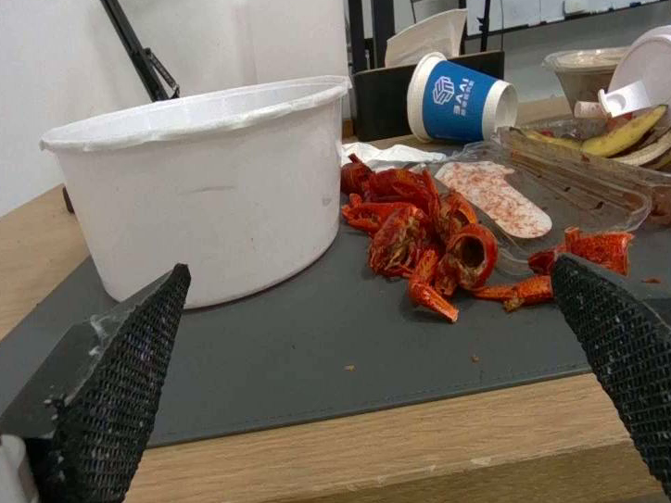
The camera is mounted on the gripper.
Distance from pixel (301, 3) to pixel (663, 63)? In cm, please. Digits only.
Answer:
50.3
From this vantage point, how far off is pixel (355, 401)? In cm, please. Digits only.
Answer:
19.2
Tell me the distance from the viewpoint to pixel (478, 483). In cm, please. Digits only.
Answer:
15.6
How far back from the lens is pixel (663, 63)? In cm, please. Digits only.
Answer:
36.4
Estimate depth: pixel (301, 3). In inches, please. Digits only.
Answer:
27.8
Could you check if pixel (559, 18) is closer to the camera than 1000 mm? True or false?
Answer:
False
